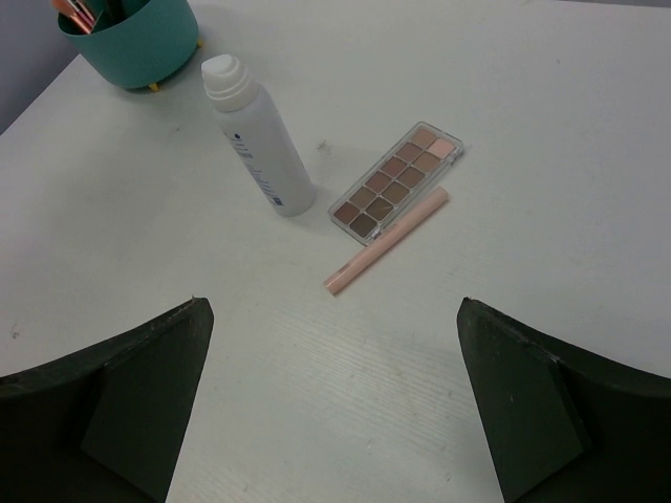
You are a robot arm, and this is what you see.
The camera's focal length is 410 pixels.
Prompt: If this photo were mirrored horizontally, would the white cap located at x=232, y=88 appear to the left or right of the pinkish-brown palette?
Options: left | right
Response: right

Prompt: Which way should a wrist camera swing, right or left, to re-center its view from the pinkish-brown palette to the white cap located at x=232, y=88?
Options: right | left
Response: left

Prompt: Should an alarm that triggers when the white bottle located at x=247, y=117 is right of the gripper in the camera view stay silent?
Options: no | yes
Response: yes

